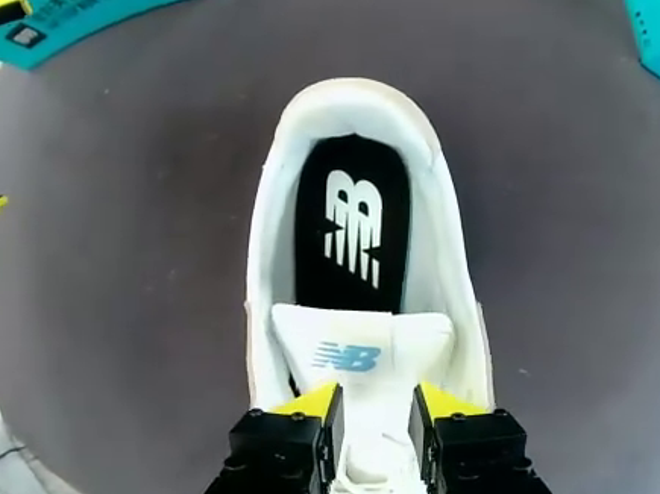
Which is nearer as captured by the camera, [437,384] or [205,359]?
[437,384]

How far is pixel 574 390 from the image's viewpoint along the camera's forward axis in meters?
0.188

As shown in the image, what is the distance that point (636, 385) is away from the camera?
17.7 centimetres

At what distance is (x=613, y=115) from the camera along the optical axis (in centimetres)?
17.1

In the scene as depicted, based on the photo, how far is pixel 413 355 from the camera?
4.06 inches

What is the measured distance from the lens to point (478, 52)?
0.609 ft

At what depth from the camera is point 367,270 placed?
0.162 m

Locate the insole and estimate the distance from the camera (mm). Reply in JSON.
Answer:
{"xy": [357, 220], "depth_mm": 161}

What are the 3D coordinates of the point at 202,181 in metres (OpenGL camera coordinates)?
(-0.093, 0.048, -0.216)

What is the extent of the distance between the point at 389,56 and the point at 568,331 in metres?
0.245

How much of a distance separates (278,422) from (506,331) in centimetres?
17.9

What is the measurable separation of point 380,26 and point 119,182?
0.788 ft

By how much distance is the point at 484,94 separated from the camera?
18.8 cm

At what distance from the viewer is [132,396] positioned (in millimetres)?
239

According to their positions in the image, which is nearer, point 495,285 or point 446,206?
point 446,206

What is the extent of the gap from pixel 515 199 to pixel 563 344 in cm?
12.1

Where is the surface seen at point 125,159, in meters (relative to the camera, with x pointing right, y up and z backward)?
(-0.177, 0.075, -0.225)

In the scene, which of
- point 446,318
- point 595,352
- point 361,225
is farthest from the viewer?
point 595,352

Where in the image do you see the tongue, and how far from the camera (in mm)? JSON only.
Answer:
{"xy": [361, 349], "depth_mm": 104}
